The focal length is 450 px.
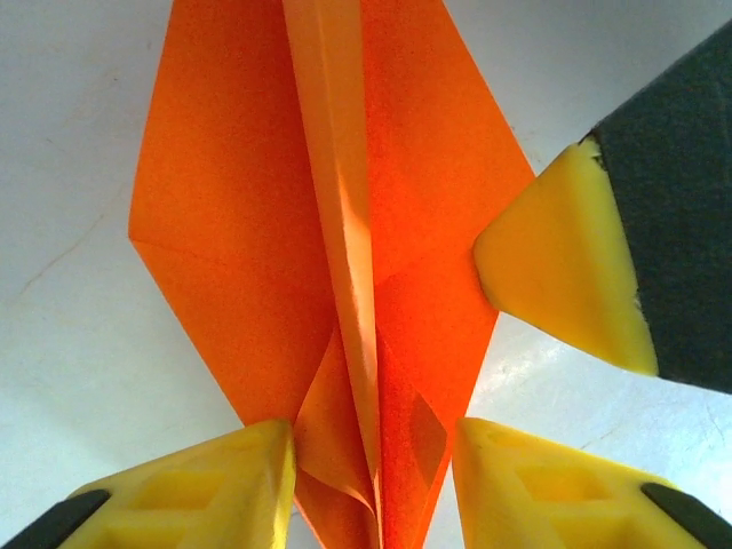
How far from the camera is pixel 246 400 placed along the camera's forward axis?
0.369 ft

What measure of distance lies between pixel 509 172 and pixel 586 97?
31 mm

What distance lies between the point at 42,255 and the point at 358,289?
0.08 metres

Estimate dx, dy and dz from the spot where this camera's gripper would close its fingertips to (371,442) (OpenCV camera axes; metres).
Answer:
(-0.001, 0.001, 0.002)

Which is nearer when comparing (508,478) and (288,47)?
(508,478)

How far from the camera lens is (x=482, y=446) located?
76 mm

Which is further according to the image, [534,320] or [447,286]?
[447,286]

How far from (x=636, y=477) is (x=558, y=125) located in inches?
3.65

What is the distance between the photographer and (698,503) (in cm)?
6.1

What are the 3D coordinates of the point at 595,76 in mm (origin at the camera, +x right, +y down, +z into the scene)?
(64, -55, 124)

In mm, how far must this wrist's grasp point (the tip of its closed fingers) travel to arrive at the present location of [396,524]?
28

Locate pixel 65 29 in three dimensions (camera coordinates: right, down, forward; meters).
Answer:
(-0.069, -0.056, 0.101)

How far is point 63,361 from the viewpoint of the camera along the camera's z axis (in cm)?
10.9

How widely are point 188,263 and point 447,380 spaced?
0.243 ft

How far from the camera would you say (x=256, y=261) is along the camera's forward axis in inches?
4.32

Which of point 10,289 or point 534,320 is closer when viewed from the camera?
point 534,320

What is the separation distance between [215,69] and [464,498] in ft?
0.35

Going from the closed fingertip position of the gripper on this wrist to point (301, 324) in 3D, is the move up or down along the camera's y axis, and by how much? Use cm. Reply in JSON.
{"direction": "up", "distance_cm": 2.2}

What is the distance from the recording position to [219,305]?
0.11 metres

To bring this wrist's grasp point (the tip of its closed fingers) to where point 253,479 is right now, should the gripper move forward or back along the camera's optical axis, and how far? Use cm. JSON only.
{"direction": "back", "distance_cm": 2.5}

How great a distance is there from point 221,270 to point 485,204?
70mm

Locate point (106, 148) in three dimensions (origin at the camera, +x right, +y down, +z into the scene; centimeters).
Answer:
(-6.1, -3.0, 10.5)

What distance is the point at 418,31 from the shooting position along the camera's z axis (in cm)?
11.4

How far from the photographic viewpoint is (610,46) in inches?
4.88

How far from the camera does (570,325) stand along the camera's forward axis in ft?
0.23
